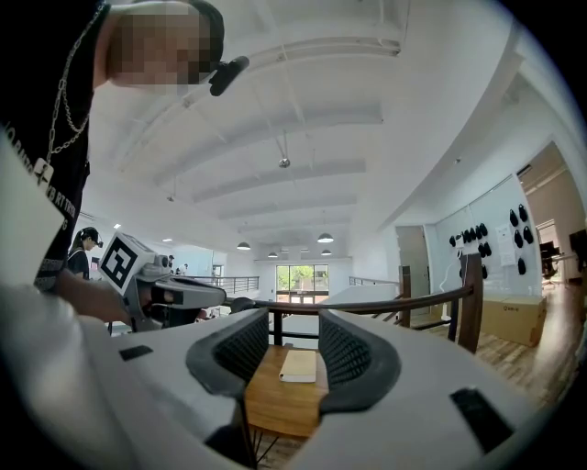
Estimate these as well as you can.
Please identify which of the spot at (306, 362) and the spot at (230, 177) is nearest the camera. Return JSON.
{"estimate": "spot at (306, 362)"}

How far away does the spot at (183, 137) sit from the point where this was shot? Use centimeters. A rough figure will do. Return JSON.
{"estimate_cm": 191}

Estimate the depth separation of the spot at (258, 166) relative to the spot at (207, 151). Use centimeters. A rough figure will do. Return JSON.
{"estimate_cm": 66}

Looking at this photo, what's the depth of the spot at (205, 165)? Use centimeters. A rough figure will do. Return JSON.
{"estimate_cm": 277}

